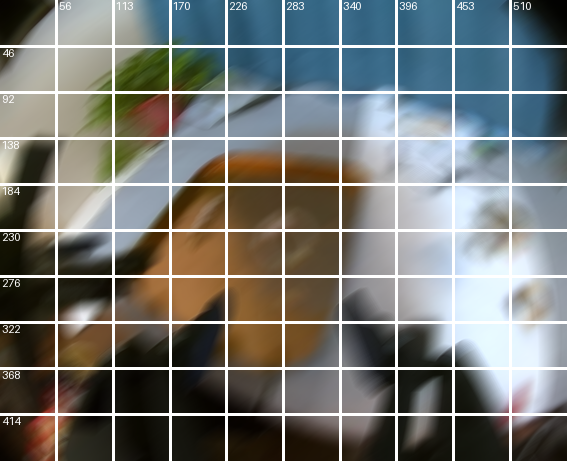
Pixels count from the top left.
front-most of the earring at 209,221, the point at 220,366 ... The point at 220,366
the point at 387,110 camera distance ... 430 mm
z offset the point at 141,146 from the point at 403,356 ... 517 mm
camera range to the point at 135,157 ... 524 mm
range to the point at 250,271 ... 214 mm
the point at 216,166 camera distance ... 345 mm
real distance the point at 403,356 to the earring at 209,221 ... 259 mm
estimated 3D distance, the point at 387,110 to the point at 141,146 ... 760 mm
